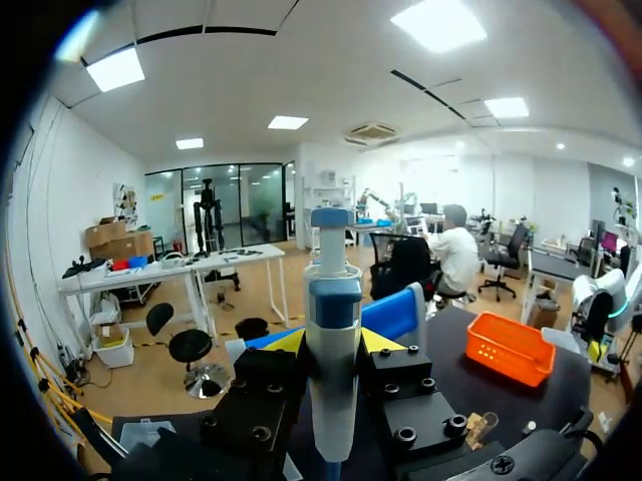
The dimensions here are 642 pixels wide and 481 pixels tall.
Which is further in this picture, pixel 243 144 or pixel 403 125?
pixel 243 144

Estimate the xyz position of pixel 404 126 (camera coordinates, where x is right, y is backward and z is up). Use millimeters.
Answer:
(1368, -3327, 2327)

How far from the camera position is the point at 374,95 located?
7.353 ft

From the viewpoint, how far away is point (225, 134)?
3343 mm

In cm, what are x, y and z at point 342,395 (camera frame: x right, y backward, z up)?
(0.5, -8.2, -6.6)

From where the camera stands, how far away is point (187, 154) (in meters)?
3.96

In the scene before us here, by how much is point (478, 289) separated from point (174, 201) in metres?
6.60

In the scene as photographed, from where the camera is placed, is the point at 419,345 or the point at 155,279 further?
the point at 155,279

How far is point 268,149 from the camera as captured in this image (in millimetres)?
4931

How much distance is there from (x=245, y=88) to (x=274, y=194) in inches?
150.94

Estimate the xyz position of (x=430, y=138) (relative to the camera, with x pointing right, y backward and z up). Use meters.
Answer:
(2.011, -3.547, 2.279)

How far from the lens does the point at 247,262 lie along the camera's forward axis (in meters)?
1.57

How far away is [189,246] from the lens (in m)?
4.65

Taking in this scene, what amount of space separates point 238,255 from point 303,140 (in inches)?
145.46

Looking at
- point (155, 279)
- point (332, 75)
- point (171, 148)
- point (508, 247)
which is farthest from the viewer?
point (171, 148)

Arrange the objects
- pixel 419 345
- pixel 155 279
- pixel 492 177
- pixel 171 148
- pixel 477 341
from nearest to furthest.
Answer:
pixel 419 345
pixel 477 341
pixel 155 279
pixel 171 148
pixel 492 177

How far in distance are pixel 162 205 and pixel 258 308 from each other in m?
4.31

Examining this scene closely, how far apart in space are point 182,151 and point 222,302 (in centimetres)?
385.4

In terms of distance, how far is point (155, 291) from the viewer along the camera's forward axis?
2.48 m

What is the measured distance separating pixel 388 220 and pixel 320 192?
1919 millimetres

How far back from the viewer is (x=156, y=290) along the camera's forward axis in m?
2.53

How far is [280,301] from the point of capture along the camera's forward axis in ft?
8.24

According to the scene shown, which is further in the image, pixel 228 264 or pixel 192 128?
pixel 192 128
